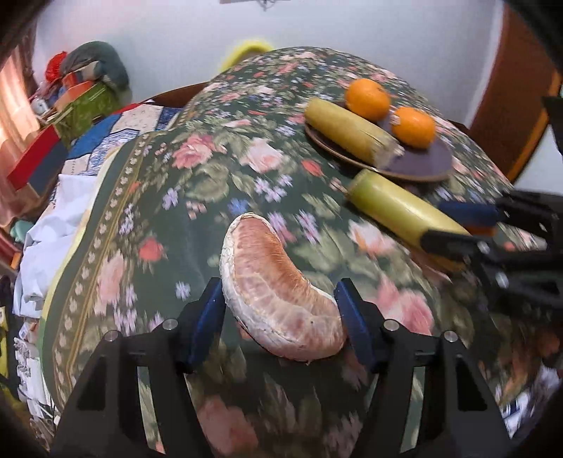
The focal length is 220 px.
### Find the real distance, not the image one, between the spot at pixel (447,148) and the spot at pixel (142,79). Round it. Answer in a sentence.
My estimate is 164 cm.

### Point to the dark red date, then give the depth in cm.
I can't spot any dark red date.

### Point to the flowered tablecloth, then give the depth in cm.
(197,183), 16 cm

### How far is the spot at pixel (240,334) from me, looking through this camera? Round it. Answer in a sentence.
It's roughly 10 cm from the lens.

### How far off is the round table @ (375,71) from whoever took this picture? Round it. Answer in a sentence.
I don't see any round table in this image.

